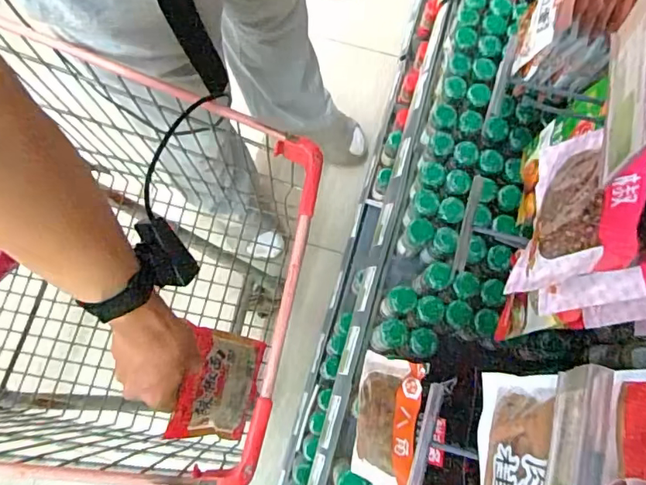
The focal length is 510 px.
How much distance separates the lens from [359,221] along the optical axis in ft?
3.510

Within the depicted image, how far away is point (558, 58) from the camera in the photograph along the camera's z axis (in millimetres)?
676

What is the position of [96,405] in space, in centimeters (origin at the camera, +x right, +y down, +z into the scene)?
(-31.5, 22.6, 70.3)

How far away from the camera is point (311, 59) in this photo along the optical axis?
1.015 m

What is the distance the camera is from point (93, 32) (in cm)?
46.8

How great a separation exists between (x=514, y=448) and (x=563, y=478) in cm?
12.1

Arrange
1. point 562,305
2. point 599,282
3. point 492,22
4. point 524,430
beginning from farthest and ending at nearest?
point 492,22, point 562,305, point 599,282, point 524,430

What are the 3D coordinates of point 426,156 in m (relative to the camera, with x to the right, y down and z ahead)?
(0.165, -0.138, 0.810)

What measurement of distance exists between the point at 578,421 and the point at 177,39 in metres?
0.477

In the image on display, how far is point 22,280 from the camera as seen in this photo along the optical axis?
762 mm

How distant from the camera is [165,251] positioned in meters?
0.468

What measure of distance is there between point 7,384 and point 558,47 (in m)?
0.879

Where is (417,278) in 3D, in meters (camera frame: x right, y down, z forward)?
(0.150, 0.057, 0.802)

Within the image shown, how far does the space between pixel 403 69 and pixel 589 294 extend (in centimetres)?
87.7

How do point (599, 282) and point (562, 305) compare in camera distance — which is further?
point (562, 305)

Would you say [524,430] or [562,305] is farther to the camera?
[562,305]

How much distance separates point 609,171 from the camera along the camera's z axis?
25.6 centimetres

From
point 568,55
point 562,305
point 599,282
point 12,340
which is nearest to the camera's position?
point 599,282

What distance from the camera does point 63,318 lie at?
740mm

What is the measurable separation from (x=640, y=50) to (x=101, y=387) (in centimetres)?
72.0

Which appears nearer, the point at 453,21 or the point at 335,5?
the point at 453,21

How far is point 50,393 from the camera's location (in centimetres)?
70.5

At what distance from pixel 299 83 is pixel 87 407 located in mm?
697
